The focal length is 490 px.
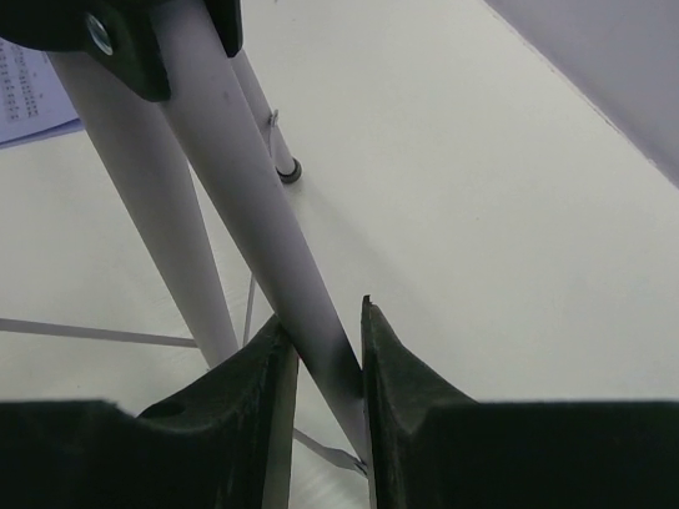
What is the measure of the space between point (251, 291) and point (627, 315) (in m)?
0.28

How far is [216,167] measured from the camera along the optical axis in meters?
0.09

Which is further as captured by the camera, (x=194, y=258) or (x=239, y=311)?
(x=239, y=311)

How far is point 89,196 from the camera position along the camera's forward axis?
0.37 meters

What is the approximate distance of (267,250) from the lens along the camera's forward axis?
103mm

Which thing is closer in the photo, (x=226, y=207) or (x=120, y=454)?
(x=120, y=454)

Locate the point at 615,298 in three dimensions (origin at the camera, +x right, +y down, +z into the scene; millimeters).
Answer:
(213, 34, 370)

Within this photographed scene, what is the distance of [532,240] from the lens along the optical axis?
15.30 inches

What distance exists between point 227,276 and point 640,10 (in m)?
0.41

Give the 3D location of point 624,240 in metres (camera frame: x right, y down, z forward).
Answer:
(0.236, -0.012, 0.397)

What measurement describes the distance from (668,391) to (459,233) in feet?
0.61

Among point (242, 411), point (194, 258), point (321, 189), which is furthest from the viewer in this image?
point (321, 189)

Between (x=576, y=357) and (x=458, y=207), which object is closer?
(x=576, y=357)

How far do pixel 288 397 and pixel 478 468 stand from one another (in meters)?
0.10

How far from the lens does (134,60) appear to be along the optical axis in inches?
2.95

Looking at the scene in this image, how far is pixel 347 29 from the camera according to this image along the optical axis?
48.3 centimetres

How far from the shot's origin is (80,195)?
0.37 m

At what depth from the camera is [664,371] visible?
13.65 inches

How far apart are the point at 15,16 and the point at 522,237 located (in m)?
0.37

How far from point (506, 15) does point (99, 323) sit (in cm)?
49.3

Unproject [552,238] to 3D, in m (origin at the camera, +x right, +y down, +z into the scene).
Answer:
(0.172, -0.013, 0.391)

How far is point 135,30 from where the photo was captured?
0.07 metres

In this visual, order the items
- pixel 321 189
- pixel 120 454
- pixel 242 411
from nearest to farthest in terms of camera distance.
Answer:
pixel 120 454, pixel 242 411, pixel 321 189
